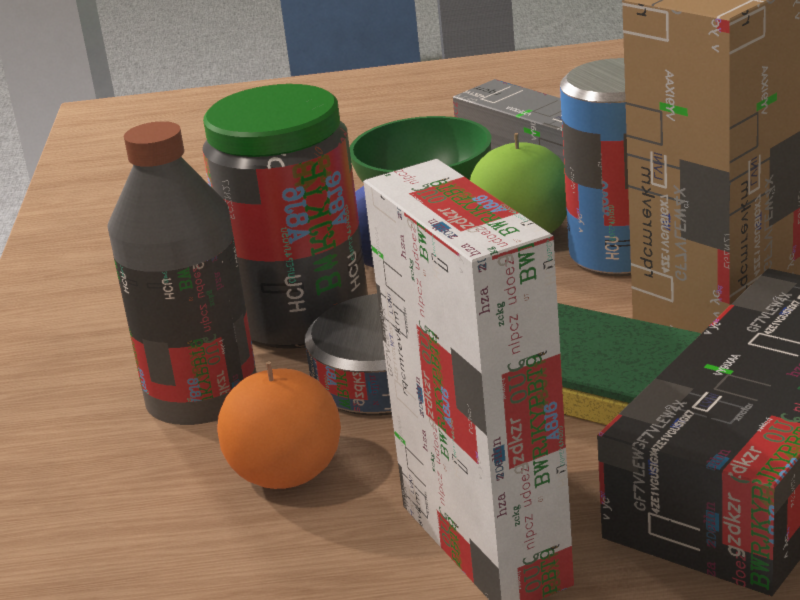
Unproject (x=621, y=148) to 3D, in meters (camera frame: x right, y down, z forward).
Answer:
(0.132, -0.090, 0.911)

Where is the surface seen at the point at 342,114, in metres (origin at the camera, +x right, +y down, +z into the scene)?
(-0.047, -0.151, 1.248)

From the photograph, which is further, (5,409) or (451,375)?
(5,409)

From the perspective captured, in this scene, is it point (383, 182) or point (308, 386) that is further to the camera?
point (308, 386)

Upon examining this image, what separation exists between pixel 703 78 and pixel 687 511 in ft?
0.765

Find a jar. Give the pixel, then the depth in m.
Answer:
(287, 205), 0.867 m

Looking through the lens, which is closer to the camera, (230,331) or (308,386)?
(308,386)

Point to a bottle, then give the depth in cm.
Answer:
(179, 281), 81.2 cm

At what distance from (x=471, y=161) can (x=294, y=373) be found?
309 millimetres

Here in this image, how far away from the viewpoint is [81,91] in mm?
2099

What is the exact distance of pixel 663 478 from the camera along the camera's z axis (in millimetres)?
687

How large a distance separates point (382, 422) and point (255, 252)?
129 millimetres

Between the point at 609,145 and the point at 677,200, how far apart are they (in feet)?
0.293

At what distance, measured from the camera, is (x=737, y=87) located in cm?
78.3

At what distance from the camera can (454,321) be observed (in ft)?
2.084

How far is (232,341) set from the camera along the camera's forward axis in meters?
0.844

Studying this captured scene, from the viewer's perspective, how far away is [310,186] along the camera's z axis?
86.7 cm

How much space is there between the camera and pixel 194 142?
48.29 inches

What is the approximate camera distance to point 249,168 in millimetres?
858
